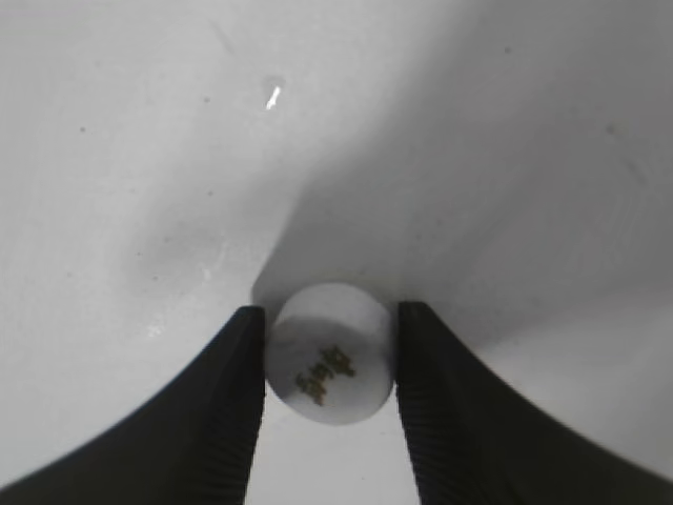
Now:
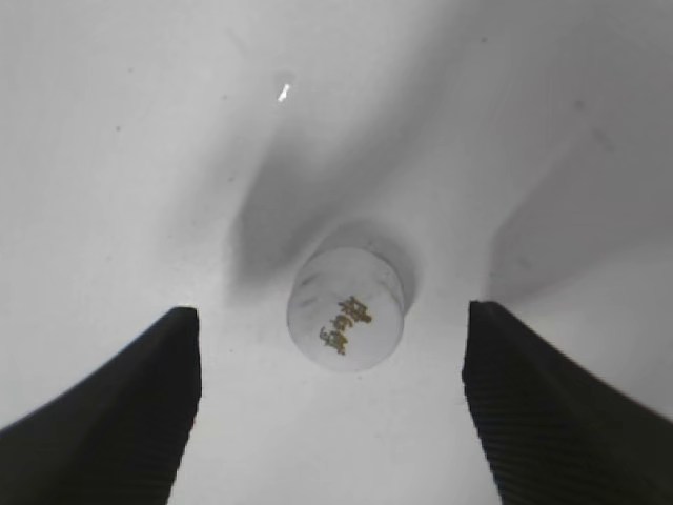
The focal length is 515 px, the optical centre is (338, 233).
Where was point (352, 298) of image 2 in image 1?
[335, 347]
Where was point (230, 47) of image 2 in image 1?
[211, 43]
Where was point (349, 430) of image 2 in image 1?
[323, 482]
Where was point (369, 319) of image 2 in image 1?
[353, 373]
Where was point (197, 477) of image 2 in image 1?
out of view
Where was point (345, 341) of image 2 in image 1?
[323, 392]
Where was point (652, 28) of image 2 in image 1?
out of view
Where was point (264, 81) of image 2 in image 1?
[249, 85]
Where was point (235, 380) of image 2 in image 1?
hidden
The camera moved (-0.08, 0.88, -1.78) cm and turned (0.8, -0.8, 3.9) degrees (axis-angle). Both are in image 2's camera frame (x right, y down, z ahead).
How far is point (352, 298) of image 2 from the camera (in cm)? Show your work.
Match in image 1: (335, 347)
Lens distortion: small
Without the rotation = (335, 347) rotated by (-0.8, 0.8, -3.9) degrees = (350, 354)
Parallax in y = 354 - 298 = 56 px
Pixels from centre = 354 - 233 = 121 px
Depth = (focal length × move down - pixels from centre × move ahead) / parallax = (515 × 0.88 - 121 × (-1.78)) / 56 = (453.2 - (-215.38)) / 56 = 668.58 / 56 = 11.9 cm
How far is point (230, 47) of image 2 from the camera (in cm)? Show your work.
Match in image 1: (211, 43)
Lens distortion: small
Without the rotation = (211, 43) rotated by (-0.8, 0.8, -3.9) degrees = (207, 61)
Parallax in x = 207 - 230 = -23 px
Pixels from centre = 207 - 338 = -131 px
Depth = (focal length × move right - pixels from centre × move ahead) / parallax = (515 × (-0.08) - (-131) × (-1.78)) / (-23) = (-41.2 - 233.18) / (-23) = -274.38 / (-23) = 11.9 cm
